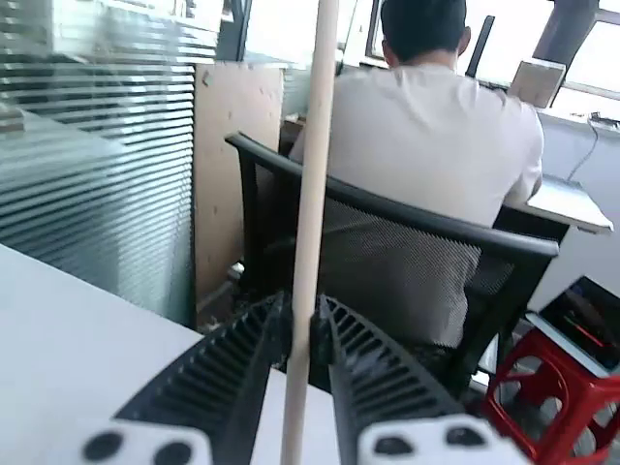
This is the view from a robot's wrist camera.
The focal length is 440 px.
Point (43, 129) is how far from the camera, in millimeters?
Its depth is about 766 millimetres.
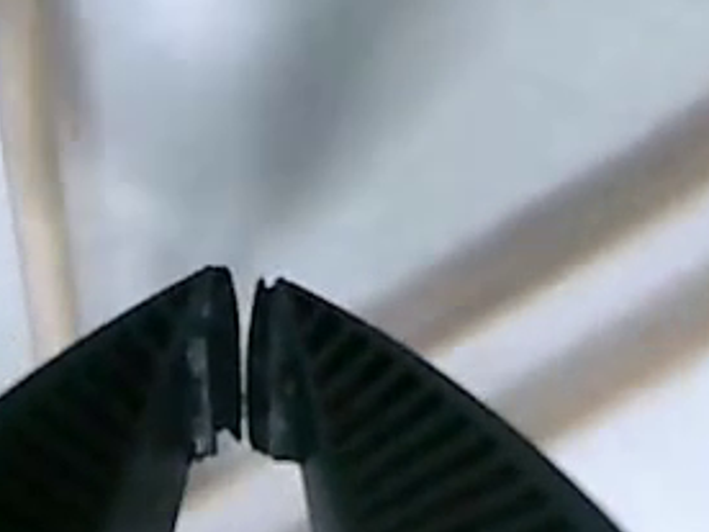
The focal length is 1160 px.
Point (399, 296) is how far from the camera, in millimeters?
Its depth is about 141 millimetres.
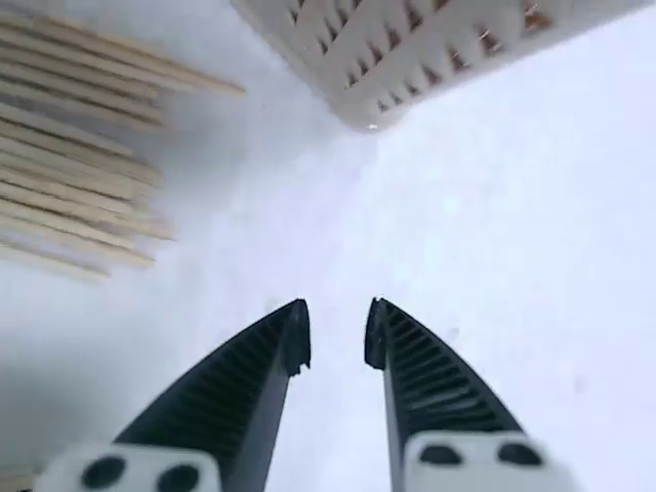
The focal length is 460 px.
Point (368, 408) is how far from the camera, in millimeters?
Its depth is about 223 millimetres.
